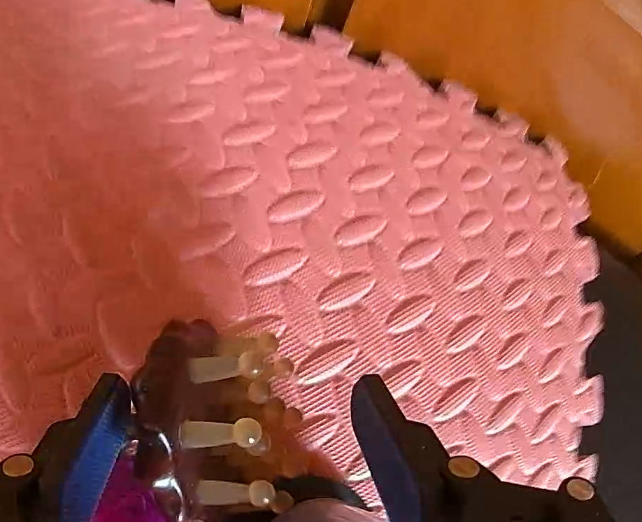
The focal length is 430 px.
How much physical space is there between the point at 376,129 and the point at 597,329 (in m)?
0.183

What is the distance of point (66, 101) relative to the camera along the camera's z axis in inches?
6.80

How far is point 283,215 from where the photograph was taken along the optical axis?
0.604 ft

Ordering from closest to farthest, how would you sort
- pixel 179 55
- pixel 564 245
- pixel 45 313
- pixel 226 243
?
1. pixel 45 313
2. pixel 226 243
3. pixel 179 55
4. pixel 564 245

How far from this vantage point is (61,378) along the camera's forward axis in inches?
5.09

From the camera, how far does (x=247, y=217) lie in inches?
7.04

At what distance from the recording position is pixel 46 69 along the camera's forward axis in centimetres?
17.6

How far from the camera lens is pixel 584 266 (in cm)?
24.4

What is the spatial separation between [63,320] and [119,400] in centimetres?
6.3

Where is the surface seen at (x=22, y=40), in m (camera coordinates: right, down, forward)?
(-0.164, -0.130, 0.179)

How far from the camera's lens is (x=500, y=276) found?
21.3 cm

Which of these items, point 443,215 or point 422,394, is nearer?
point 422,394

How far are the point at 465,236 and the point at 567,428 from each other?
0.120m

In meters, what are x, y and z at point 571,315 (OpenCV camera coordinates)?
(0.150, 0.031, 0.223)

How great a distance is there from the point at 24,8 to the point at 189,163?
0.171 meters

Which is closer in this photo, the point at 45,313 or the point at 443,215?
the point at 45,313

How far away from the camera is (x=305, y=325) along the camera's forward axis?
16.8 centimetres

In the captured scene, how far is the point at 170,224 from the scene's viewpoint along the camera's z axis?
6.55 inches

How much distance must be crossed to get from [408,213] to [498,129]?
0.116 meters

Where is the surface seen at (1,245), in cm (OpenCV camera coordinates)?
(-12.7, -0.7, 13.8)

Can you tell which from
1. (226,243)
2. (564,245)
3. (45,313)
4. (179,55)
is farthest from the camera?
(564,245)

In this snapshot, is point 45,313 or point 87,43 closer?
point 45,313

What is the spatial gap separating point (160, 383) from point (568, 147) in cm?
32.3
